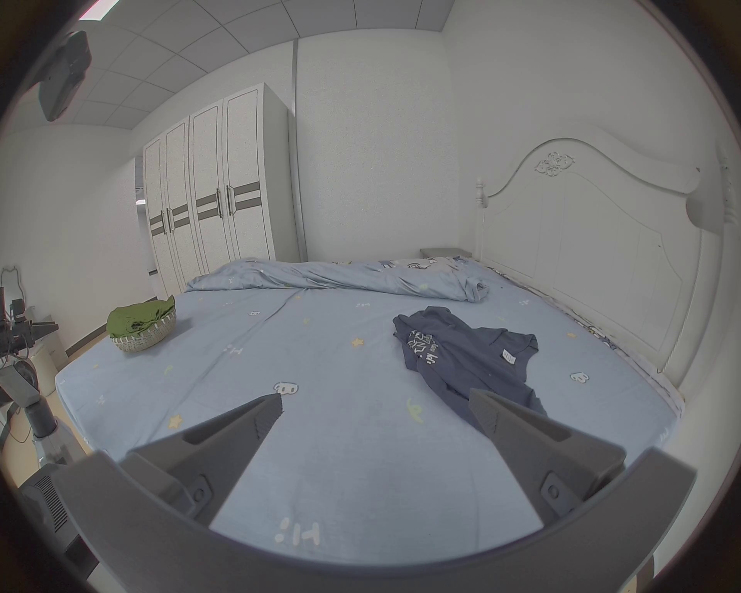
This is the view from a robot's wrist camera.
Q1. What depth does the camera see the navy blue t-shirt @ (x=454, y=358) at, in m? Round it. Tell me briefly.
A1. Estimated at 0.36 m.

